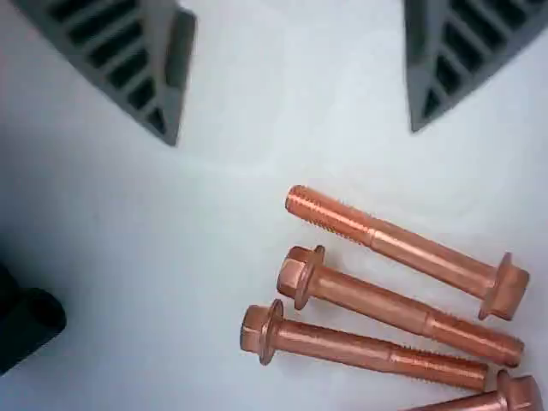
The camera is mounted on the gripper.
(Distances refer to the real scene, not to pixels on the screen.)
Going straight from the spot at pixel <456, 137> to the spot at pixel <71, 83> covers 21.3 cm.
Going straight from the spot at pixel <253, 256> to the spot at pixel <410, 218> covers 9.1 cm.
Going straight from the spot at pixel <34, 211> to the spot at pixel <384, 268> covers 19.1 cm.
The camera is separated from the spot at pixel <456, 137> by 22.1 cm.
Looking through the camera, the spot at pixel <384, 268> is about 21.9 cm away.
